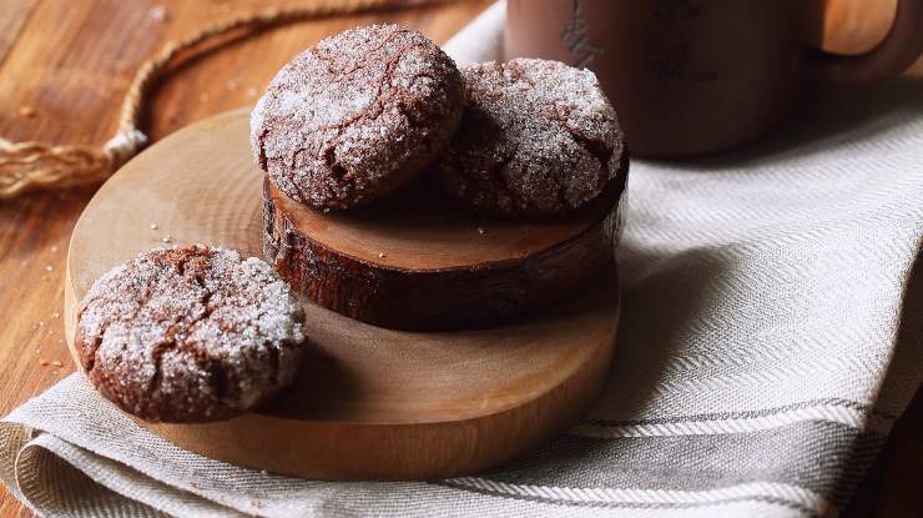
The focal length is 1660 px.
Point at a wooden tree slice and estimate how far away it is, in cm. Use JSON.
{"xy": [353, 358], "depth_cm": 44.6}
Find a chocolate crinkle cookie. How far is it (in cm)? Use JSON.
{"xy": [191, 335], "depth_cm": 41.6}
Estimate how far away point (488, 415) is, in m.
0.429
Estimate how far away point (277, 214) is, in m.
0.460
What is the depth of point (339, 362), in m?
0.443
